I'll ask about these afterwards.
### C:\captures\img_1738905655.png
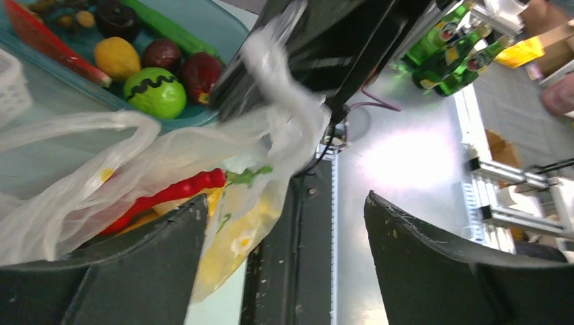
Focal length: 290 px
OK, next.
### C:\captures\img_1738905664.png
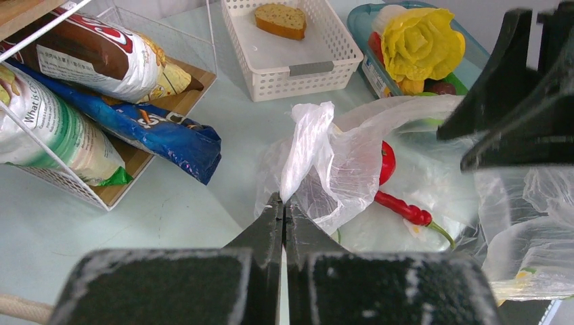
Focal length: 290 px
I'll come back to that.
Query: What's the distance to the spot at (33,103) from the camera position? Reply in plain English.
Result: Looking through the camera, the spot at (33,103) is about 0.283 metres away.
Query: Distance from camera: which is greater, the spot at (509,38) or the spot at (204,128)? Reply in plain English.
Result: Of the spot at (509,38) and the spot at (204,128), the more remote from the camera is the spot at (204,128).
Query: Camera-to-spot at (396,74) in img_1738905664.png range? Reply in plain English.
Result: Along the camera's viewing axis, the spot at (396,74) in img_1738905664.png is 0.517 metres out.
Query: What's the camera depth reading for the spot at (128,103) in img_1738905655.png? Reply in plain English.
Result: From the lens, the spot at (128,103) in img_1738905655.png is about 0.385 metres away.
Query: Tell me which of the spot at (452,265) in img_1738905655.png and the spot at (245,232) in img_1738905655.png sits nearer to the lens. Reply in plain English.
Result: Of the spot at (452,265) in img_1738905655.png and the spot at (245,232) in img_1738905655.png, the shallower in depth is the spot at (452,265) in img_1738905655.png.
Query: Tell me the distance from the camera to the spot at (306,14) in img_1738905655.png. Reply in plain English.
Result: Judging by eye, the spot at (306,14) in img_1738905655.png is 0.122 metres from the camera.
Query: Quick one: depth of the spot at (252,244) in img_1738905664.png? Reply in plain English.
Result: The depth of the spot at (252,244) in img_1738905664.png is 0.084 metres.
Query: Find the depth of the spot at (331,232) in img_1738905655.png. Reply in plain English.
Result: In camera coordinates, the spot at (331,232) in img_1738905655.png has a depth of 0.492 metres.
